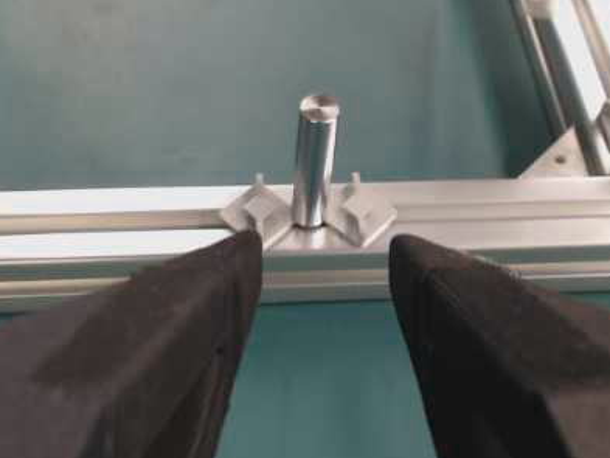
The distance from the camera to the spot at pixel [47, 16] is 0.424 metres.
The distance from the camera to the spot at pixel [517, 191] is 0.346 metres.
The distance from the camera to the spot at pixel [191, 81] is 0.406 metres.
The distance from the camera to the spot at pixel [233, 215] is 0.333 metres.
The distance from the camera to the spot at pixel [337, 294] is 0.341 metres.
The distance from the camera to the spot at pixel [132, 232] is 0.335 metres.
